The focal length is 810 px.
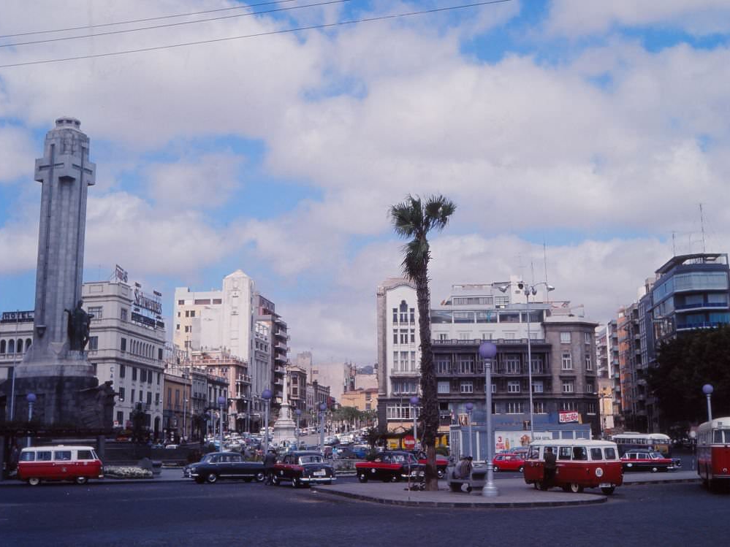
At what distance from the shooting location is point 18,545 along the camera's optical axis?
13.7 m

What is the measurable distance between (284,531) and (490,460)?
32.5 feet

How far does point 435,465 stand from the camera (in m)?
27.5

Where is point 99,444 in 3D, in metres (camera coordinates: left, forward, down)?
(14.64, 44.89, 9.41)

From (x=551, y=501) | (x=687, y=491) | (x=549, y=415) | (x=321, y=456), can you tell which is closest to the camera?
(x=551, y=501)

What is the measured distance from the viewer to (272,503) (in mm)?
24180

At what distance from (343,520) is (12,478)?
26567 mm

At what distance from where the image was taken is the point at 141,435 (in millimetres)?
54141

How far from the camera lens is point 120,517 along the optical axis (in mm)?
19362

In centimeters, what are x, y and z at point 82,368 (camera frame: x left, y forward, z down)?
(1812, 5225, 609)

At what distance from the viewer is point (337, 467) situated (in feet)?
160

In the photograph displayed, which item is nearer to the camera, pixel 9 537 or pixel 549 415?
pixel 9 537

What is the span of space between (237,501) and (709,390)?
22770mm

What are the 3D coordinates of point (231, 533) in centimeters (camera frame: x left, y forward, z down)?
(257, 1569, 501)

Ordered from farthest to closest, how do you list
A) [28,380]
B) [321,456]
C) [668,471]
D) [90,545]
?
[28,380] → [668,471] → [321,456] → [90,545]

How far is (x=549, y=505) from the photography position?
2214 centimetres

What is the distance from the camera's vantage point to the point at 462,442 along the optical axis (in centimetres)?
4817

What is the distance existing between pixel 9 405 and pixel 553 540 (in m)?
45.5

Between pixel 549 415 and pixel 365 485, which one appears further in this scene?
pixel 549 415

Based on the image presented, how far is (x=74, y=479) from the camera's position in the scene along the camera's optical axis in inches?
1440

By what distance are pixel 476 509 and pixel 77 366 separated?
122ft

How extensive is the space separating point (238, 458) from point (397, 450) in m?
7.42

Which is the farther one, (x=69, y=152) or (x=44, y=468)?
(x=69, y=152)
